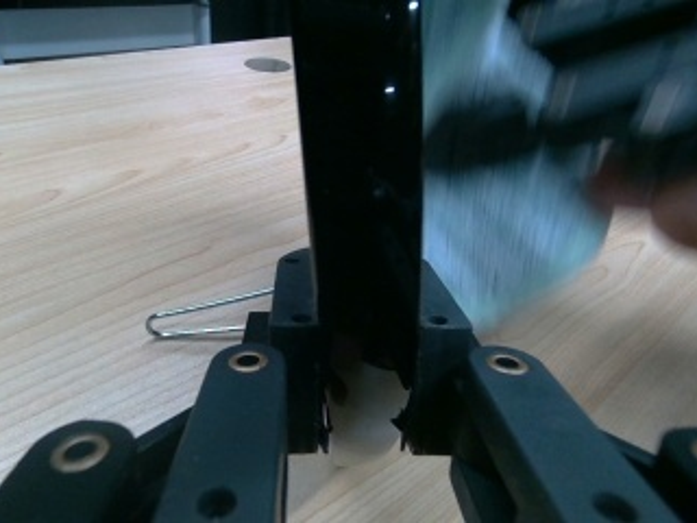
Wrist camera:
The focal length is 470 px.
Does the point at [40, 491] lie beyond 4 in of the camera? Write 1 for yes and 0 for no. 0
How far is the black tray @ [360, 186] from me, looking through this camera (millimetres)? 67 mm.
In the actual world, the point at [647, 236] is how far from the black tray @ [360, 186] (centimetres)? Best guess: 31.9 cm.
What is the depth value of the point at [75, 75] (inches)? The camera is 15.8 in from the point at [75, 75].
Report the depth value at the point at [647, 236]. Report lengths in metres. 0.324 m from the camera.
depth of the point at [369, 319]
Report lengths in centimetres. Approximately 7.5 cm.
